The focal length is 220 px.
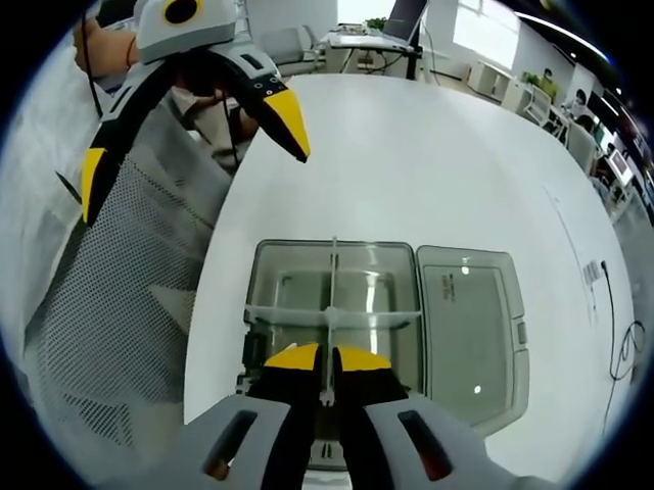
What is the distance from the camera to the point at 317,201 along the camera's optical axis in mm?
238

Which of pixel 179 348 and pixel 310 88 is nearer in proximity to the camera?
pixel 179 348

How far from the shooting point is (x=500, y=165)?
27.9 centimetres

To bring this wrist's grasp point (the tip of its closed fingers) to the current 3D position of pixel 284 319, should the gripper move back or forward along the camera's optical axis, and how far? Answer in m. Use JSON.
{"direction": "forward", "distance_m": 0.024}

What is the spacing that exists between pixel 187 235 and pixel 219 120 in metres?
0.888

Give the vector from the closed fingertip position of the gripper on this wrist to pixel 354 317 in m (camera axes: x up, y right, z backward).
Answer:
(0.017, 0.013, -0.010)

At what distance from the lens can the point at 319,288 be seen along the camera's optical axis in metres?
0.187

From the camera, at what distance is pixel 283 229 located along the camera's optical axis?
0.222 meters

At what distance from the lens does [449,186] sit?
0.248 metres

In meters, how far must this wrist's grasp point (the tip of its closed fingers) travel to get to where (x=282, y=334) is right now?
0.061

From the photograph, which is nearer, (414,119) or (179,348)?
(179,348)

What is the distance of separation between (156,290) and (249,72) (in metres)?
0.215

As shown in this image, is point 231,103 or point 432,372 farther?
point 231,103

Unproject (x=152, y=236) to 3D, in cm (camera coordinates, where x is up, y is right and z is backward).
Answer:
(1.4, -18.7, -17.4)

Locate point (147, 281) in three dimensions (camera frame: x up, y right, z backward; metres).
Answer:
(-0.032, -0.184, -0.162)

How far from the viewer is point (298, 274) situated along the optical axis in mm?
194

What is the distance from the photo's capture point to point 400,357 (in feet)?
0.492

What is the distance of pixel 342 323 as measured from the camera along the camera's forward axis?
0.502 feet

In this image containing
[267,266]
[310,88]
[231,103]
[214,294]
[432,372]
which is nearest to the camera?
[432,372]

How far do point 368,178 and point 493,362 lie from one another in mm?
244

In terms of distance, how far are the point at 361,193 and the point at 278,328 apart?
170 millimetres

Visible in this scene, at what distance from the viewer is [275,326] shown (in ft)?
0.561

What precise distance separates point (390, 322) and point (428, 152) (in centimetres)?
27.0

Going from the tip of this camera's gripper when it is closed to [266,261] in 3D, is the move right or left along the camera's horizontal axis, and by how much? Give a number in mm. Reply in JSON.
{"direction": "left", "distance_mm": 52}

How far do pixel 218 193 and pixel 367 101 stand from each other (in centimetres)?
35.7

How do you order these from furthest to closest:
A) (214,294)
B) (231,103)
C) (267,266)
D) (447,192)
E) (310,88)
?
(231,103) → (310,88) → (447,192) → (214,294) → (267,266)

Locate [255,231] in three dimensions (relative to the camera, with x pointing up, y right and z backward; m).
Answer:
(0.020, -0.077, -0.222)
